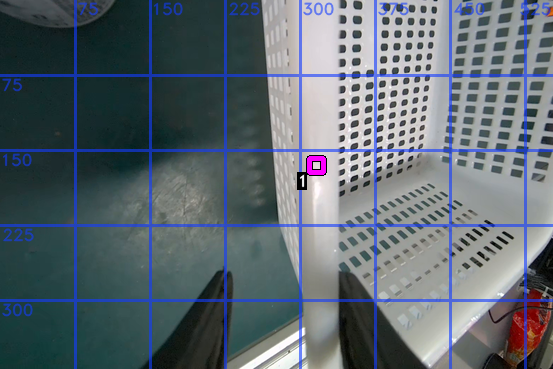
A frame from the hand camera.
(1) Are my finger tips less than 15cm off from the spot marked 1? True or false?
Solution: true
